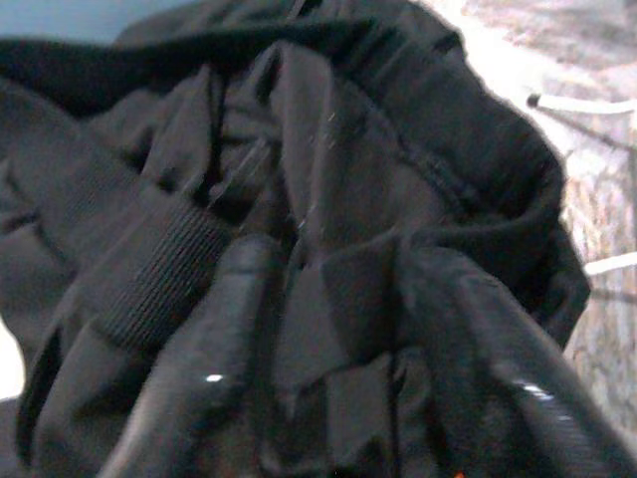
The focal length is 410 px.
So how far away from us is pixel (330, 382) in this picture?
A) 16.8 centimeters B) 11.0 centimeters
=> B) 11.0 centimeters
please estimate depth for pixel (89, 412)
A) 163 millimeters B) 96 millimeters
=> B) 96 millimeters
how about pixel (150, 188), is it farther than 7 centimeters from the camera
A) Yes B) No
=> A) Yes
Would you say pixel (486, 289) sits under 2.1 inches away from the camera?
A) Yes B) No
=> B) No
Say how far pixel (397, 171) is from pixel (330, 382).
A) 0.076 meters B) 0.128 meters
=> A) 0.076 meters
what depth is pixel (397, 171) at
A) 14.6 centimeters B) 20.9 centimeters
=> A) 14.6 centimeters
